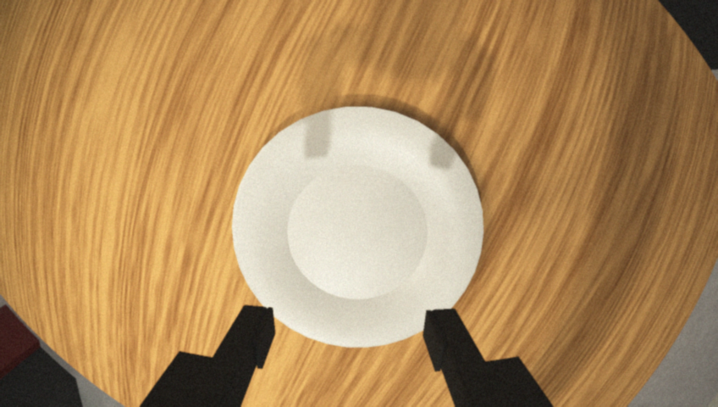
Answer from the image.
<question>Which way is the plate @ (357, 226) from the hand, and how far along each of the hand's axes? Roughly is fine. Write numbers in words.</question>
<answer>right one centimetre; up one centimetre; forward ten centimetres</answer>
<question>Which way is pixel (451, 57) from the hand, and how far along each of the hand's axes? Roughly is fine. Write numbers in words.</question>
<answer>right seven centimetres; up thirteen centimetres; forward ten centimetres</answer>
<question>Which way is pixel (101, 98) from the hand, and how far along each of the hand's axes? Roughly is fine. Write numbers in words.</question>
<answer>left twenty-two centimetres; up twelve centimetres; forward eleven centimetres</answer>
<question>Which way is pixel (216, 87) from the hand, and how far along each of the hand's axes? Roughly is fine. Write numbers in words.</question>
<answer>left ten centimetres; up eleven centimetres; forward eleven centimetres</answer>
